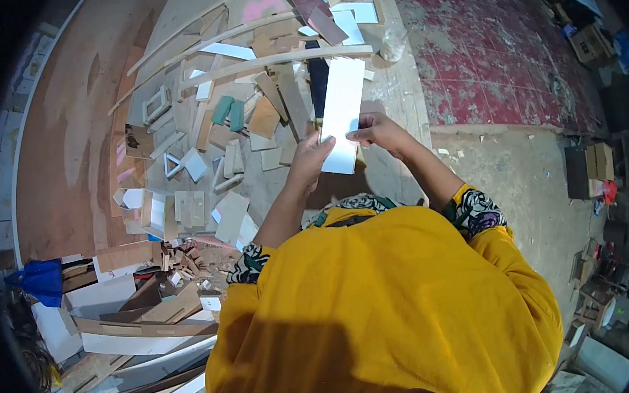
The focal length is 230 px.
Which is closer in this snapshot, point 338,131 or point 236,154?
point 338,131

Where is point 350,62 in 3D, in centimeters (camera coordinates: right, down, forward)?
(6.2, -25.0, 35.9)

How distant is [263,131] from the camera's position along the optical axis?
22.57 inches

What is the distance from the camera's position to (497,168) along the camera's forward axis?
44.43 inches

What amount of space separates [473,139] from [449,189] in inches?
45.74

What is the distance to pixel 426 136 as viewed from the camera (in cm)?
53.6

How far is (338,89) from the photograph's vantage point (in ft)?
1.234

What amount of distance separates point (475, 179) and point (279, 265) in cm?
138.4

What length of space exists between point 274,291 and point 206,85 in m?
0.657

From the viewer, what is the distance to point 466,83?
1.037 metres

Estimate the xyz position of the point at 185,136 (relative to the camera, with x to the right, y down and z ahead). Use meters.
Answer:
(-0.429, -0.201, 0.637)

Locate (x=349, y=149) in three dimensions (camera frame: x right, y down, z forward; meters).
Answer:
(0.063, -0.086, 0.403)

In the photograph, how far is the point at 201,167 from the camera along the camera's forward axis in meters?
0.613

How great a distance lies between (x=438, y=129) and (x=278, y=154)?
98.2 centimetres

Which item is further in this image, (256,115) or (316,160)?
(256,115)

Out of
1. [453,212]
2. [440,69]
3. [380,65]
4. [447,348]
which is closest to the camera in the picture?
[447,348]

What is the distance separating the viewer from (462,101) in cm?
103.9

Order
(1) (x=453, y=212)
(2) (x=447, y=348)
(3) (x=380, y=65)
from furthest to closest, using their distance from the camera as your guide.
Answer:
(3) (x=380, y=65) → (1) (x=453, y=212) → (2) (x=447, y=348)

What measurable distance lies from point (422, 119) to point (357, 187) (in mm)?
264

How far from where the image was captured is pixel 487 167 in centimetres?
113.0

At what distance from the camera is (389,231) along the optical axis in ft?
0.861

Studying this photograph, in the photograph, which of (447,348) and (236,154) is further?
(236,154)

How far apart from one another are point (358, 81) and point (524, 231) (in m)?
1.695
